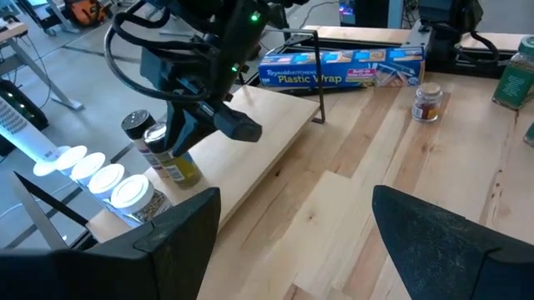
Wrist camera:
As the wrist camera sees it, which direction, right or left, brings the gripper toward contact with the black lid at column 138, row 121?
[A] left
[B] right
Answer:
A
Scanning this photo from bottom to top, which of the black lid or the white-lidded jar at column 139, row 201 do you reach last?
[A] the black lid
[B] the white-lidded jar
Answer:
A
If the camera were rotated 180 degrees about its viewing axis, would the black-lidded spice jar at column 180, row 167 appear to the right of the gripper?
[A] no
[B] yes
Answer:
B
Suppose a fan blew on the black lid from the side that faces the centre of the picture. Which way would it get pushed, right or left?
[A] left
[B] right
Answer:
A
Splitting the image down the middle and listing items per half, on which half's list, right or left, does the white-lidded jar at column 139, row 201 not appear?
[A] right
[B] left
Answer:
A
